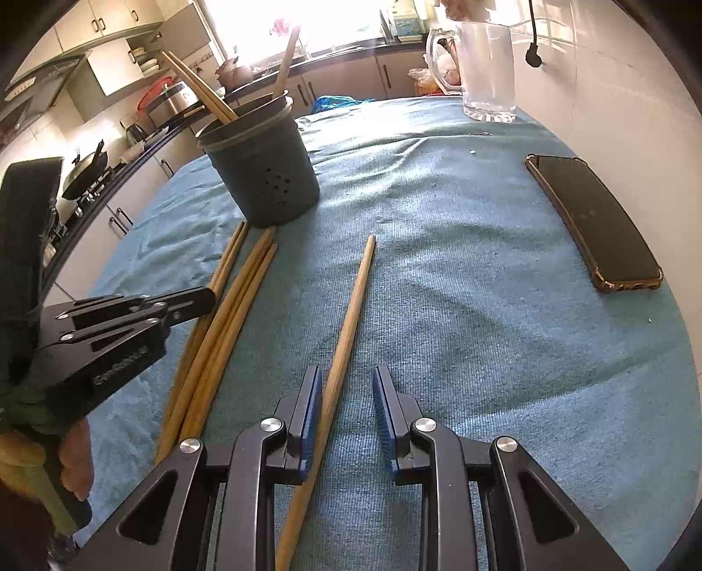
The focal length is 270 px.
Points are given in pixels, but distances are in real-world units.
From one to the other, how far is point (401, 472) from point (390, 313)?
9.5 centimetres

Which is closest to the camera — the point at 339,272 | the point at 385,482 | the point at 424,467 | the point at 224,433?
the point at 424,467

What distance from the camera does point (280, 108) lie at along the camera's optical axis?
0.154m

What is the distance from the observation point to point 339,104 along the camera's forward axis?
66.9cm

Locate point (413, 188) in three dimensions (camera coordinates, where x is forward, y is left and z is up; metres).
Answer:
(0.209, -0.057, 0.097)

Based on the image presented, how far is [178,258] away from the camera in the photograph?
0.819 ft

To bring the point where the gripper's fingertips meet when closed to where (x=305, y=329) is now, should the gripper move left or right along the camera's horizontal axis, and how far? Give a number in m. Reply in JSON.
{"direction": "left", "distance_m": 0.025}

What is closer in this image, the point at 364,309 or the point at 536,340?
the point at 536,340

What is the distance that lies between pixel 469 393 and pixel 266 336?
0.399ft

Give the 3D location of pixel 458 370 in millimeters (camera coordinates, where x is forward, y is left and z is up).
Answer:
(123, -55, -33)

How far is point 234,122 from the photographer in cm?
14.2

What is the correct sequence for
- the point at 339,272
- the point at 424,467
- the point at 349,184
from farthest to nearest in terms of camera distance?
the point at 349,184
the point at 339,272
the point at 424,467

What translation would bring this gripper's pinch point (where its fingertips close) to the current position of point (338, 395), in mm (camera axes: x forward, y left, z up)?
(0, 5, -10)

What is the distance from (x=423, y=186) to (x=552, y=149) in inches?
7.45

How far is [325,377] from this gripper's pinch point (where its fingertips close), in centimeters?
1.5

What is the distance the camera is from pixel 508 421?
0.101m

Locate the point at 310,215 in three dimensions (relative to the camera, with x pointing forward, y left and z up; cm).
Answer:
(22.2, 3.0, 7.6)

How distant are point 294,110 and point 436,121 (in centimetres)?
118.8

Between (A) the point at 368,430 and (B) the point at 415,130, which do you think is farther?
(B) the point at 415,130

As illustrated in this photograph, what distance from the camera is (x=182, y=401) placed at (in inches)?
5.52

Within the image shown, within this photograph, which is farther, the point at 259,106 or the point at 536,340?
the point at 259,106

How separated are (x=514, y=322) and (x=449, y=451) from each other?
0.302ft

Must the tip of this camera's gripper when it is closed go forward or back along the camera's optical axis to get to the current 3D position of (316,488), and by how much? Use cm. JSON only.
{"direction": "back", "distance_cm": 2.3}

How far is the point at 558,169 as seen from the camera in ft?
0.567

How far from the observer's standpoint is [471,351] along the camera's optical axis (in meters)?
0.126

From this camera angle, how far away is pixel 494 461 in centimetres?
6.1

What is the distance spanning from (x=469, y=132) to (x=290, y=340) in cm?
30.2
